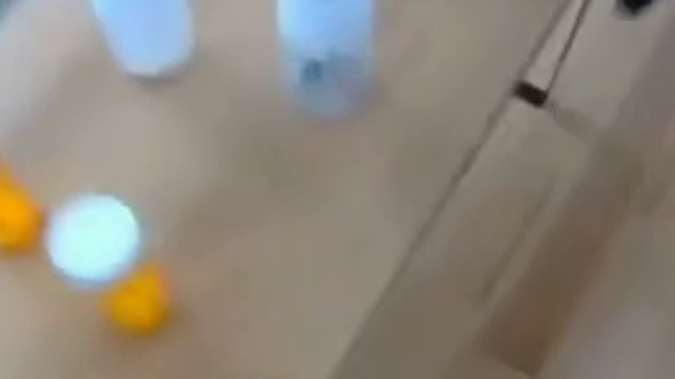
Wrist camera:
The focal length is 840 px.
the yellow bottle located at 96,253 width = 0.02 metres
